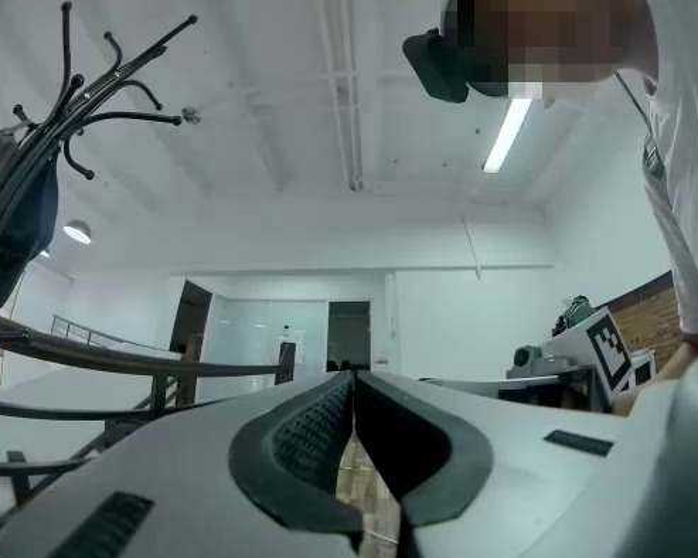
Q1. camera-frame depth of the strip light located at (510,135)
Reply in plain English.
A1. From the viewpoint of this photo, the strip light located at (510,135) is 1641mm away.

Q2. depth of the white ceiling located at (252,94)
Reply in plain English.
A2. From the viewpoint of this photo, the white ceiling located at (252,94) is 1996mm away.

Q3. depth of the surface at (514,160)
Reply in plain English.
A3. From the viewpoint of this photo, the surface at (514,160) is 2427mm away.

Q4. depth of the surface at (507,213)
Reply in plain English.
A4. From the viewpoint of this photo, the surface at (507,213) is 2981mm away.

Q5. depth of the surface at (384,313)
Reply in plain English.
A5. From the viewpoint of this photo, the surface at (384,313) is 4453mm away.

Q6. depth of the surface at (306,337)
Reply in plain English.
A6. From the viewpoint of this photo, the surface at (306,337) is 4501mm away.

